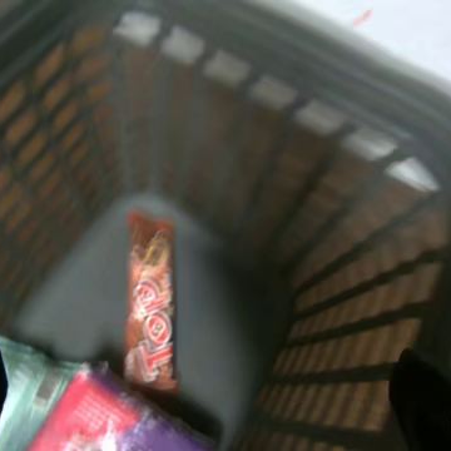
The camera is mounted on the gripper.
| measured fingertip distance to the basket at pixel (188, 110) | 26 cm |
